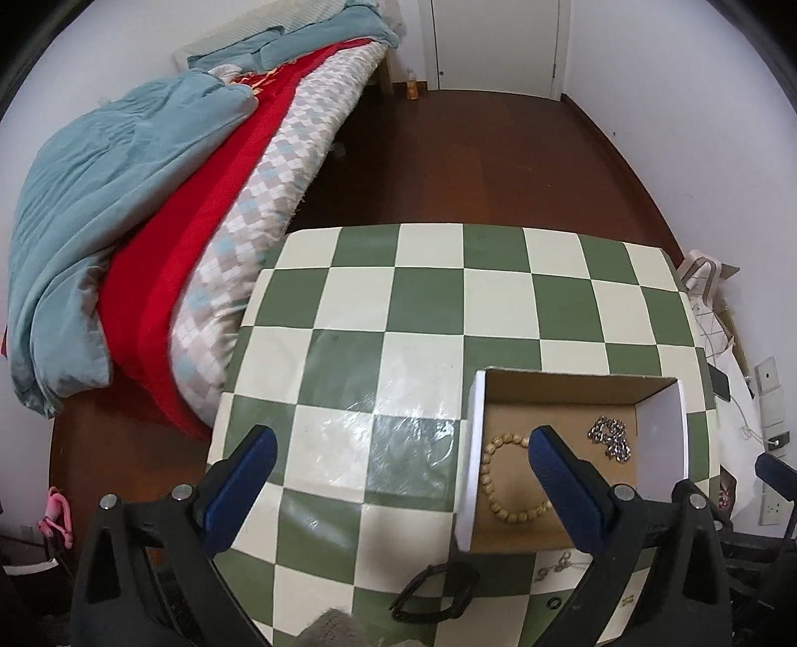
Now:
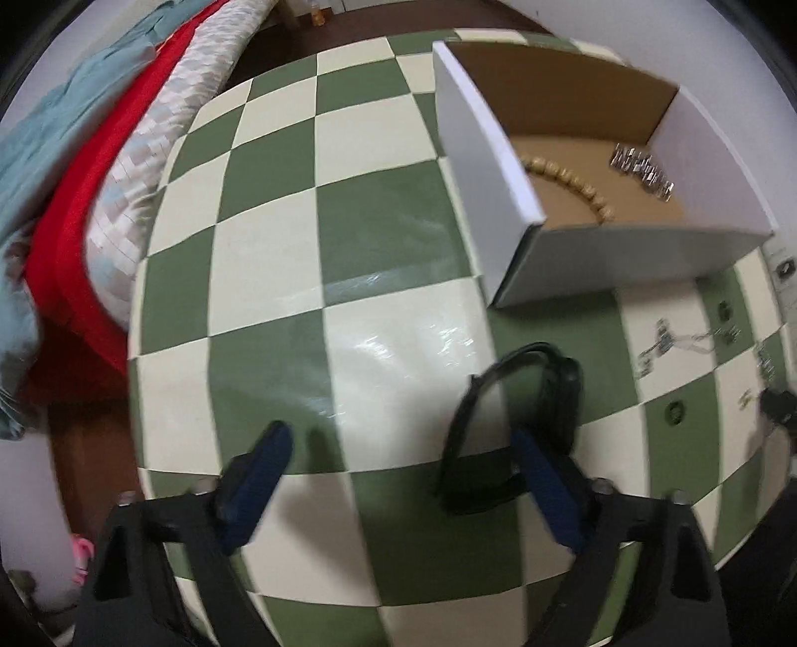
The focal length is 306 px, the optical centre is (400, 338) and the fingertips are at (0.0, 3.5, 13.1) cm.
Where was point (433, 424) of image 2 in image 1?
[403, 577]
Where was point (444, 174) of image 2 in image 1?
[460, 434]
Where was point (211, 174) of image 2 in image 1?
[294, 352]
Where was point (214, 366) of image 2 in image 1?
[284, 508]
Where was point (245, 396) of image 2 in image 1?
[302, 533]
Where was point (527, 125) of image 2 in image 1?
[531, 401]
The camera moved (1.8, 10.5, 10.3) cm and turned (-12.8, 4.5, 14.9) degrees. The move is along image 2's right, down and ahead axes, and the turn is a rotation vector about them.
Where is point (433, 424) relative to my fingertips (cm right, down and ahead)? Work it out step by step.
Match in image 1: (403, 577)
Lens distortion: too large to triangulate
Depth: about 13.0 cm
Right of the camera = (x - centre x) * depth / focal length = (433 - 400) * 13.0 / 306 = 1.4 cm
Down from the camera = (y - centre y) * depth / focal length = (424 - 338) * 13.0 / 306 = 3.7 cm
Offset = (right, down, depth) - fingertips = (1.4, 3.7, 13.0) - (0.0, 3.5, 13.1) = (1.4, 0.2, -0.1) cm
Between the fingers? yes
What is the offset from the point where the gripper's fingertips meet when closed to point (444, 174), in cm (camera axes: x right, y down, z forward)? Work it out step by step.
Match in image 1: (460, 434)
Lens distortion: too large to triangulate
Depth: about 15.5 cm
Right of the camera: about 2.5 cm
Down from the camera: about -9.3 cm
Offset = (right, down, depth) - fingertips = (2.5, -9.3, 15.5) - (0.0, 3.5, 13.1) = (2.5, -12.8, 2.4) cm
Between the fingers? no
